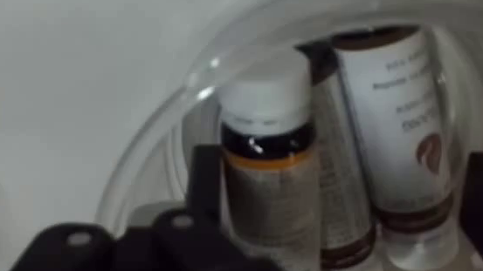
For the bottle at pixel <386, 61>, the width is 22 millimeters.
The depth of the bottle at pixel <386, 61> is 158 millimeters.
